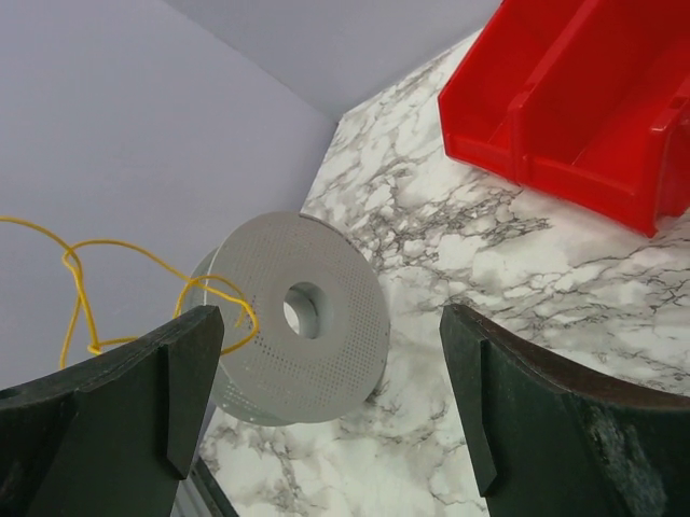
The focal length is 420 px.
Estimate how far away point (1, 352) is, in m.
0.624
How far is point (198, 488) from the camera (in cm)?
63.7
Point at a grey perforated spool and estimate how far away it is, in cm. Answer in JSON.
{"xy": [345, 350], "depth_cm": 40.6}
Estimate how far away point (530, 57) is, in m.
0.427
